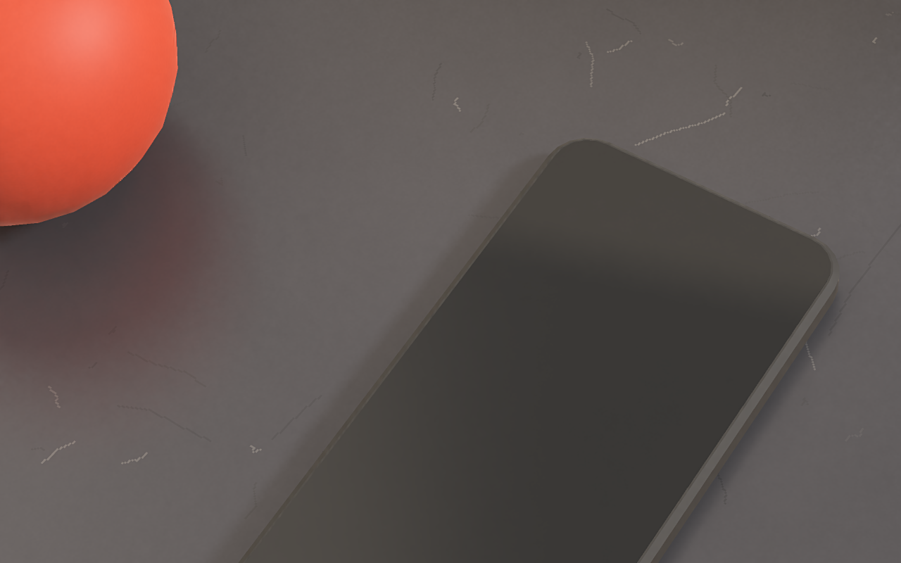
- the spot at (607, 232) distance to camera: 65.0 cm.
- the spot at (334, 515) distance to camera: 61.0 cm.
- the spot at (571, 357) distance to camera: 63.0 cm.
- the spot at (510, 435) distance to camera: 62.0 cm.
